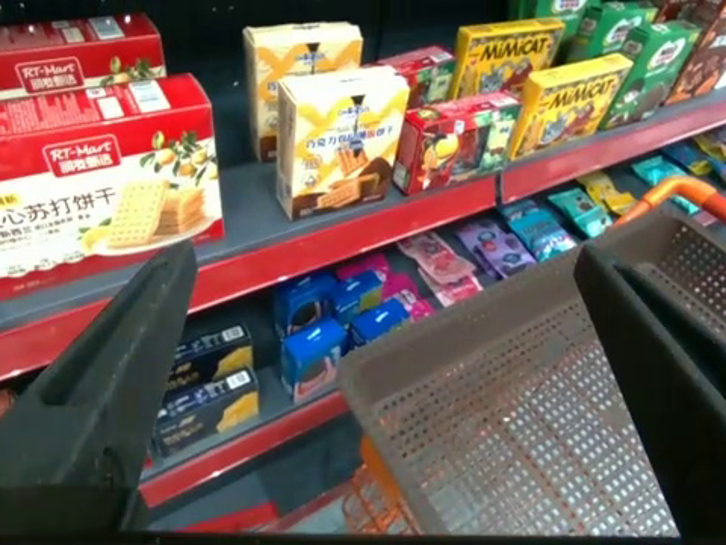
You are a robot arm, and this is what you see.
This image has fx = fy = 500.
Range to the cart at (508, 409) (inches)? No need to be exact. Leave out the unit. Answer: 23
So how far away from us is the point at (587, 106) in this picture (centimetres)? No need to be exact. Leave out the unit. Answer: 66
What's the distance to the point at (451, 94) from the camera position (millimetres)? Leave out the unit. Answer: 704
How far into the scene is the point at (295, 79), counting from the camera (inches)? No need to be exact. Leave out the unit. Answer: 18
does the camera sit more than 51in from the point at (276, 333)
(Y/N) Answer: N.
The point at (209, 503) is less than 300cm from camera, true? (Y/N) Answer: Y.
